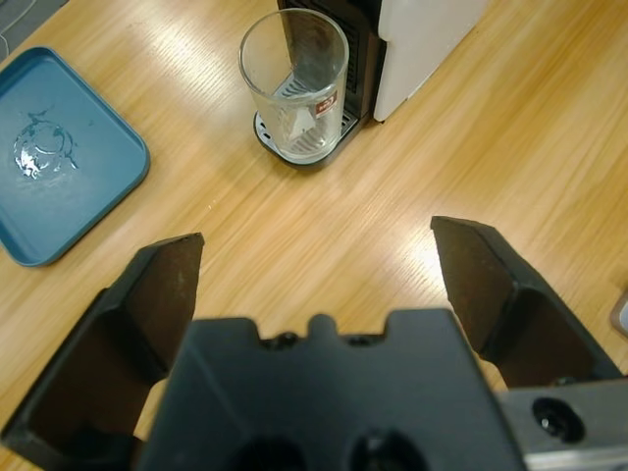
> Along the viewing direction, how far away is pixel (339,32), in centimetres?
Pixel (339,32) sits about 18.7 cm away.
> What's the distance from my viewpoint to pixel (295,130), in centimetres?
Estimated at 21.7 cm.
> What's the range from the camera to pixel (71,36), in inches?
13.3 in from the camera.
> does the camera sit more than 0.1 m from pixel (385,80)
Yes.
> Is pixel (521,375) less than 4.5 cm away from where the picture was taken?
No.
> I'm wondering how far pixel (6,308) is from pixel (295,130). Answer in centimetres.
About 33.1 cm.
